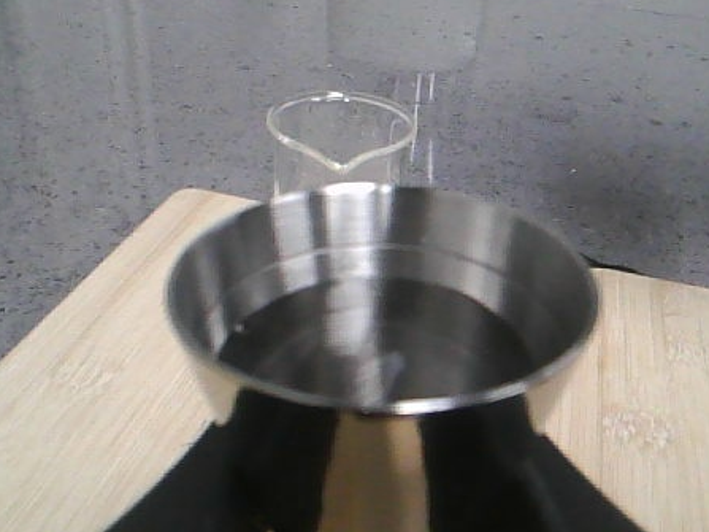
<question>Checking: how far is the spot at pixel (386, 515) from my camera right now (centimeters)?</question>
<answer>8.2 centimeters</answer>
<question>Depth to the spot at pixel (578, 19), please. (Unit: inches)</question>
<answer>25.6 inches</answer>
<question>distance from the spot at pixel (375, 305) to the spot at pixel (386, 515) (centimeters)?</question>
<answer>3.6 centimeters</answer>
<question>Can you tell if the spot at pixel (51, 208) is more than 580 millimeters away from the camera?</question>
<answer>no</answer>
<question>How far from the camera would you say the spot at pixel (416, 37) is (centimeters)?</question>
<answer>58.4 centimeters</answer>
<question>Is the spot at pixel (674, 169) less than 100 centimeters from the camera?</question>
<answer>yes</answer>
